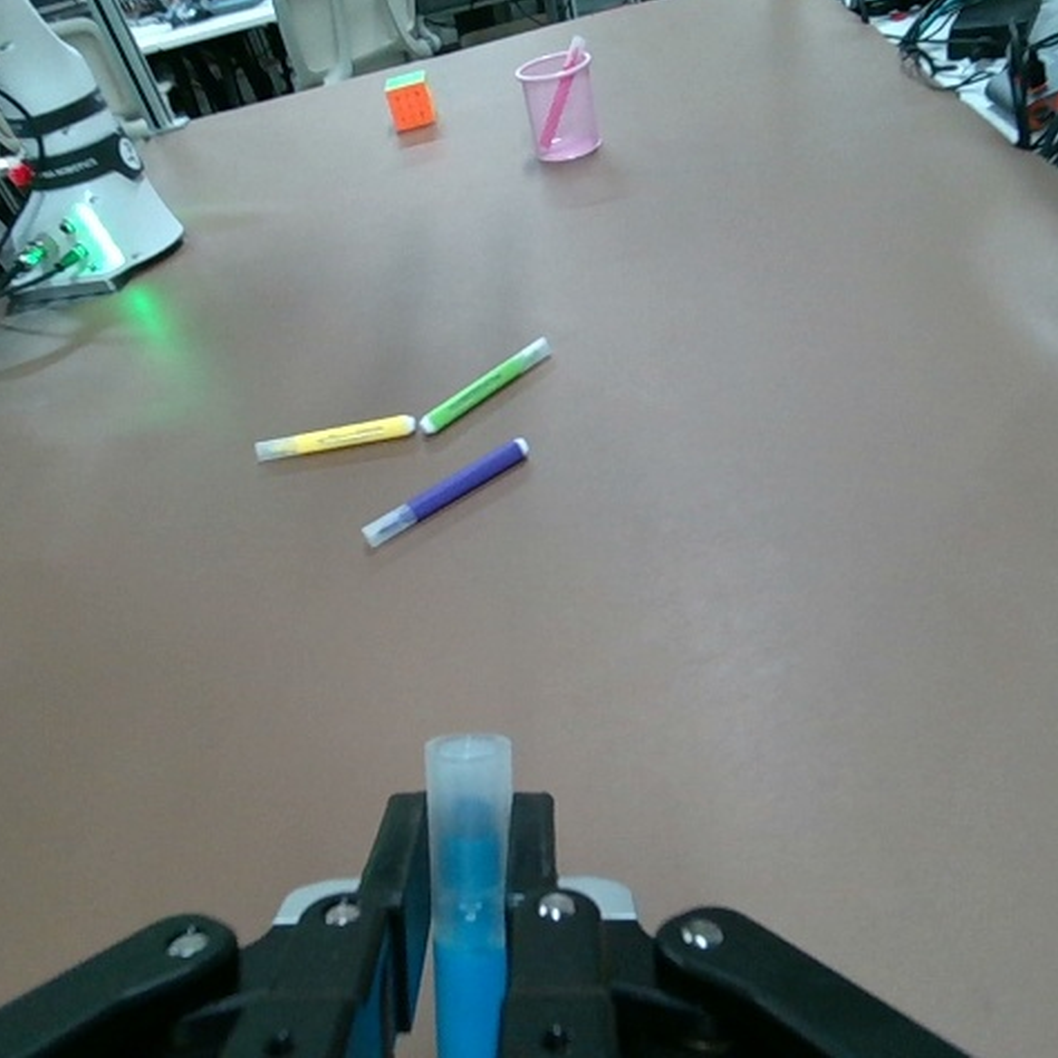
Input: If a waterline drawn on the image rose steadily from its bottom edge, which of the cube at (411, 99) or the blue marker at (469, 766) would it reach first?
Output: the blue marker
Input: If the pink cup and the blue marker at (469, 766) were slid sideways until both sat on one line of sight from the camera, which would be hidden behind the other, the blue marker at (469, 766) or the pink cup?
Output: the pink cup
